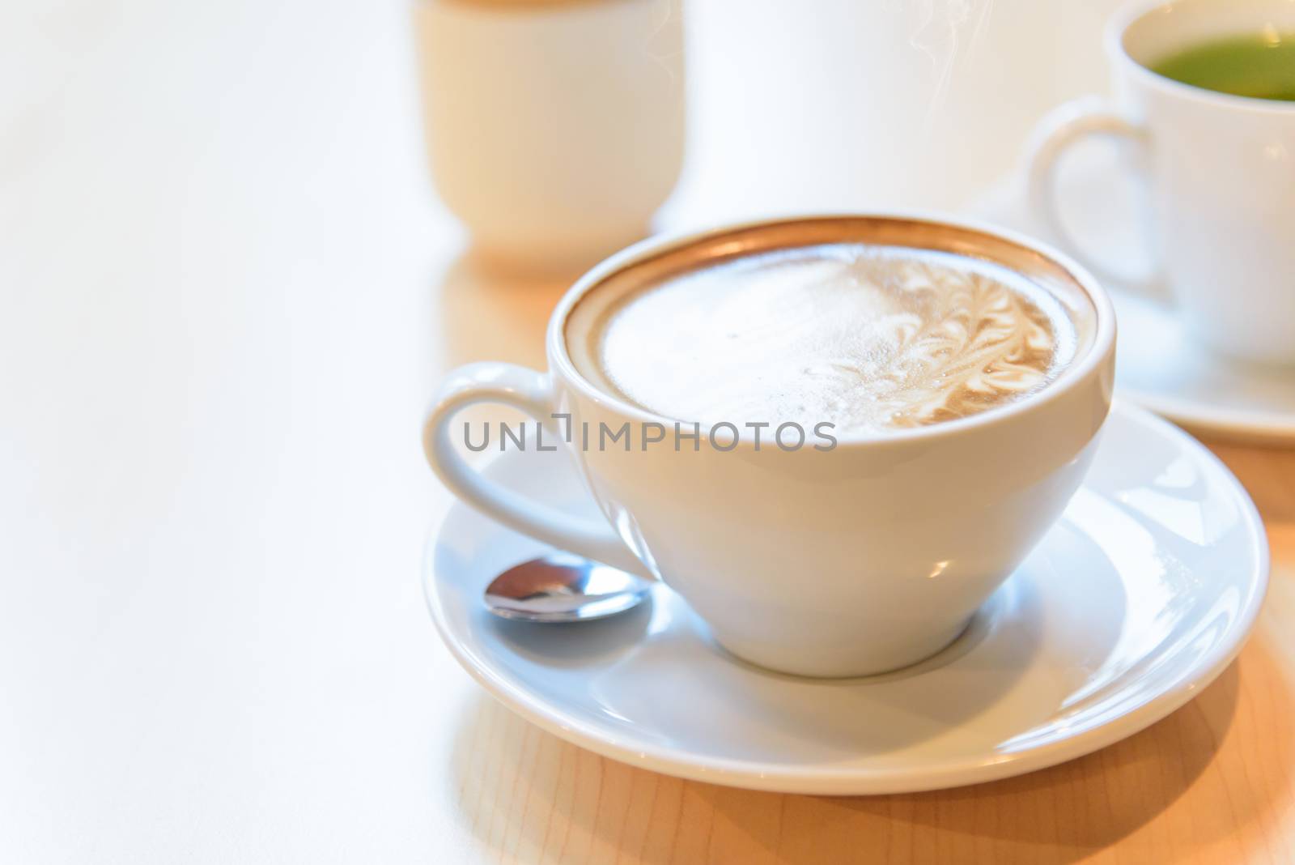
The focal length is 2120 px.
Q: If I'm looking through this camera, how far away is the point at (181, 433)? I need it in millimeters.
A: 507
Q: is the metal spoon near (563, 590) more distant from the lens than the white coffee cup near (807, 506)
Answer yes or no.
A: yes
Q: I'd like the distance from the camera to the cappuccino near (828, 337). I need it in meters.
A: 0.401
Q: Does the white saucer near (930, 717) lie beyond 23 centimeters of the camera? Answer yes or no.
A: yes
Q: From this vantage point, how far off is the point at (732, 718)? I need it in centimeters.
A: 37.6
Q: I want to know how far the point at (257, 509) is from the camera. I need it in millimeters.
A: 470
